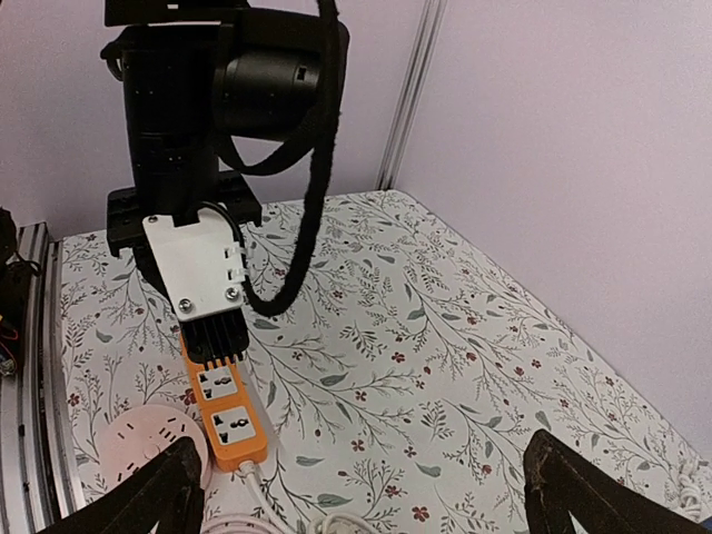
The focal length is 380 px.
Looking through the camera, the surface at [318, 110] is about 163 millimetres away.
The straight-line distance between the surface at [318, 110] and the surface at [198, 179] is 89 millimetres.
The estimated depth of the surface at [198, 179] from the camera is 205 millimetres.
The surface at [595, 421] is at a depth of 423 millimetres.
